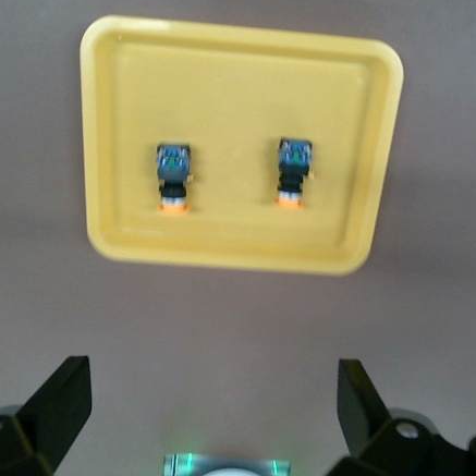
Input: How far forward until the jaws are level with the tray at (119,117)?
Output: 32.9 centimetres.
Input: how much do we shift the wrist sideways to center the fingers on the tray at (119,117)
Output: From here, 13.0 centimetres left.
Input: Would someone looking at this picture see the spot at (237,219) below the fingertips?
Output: No.
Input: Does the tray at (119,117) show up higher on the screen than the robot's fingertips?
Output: Yes.
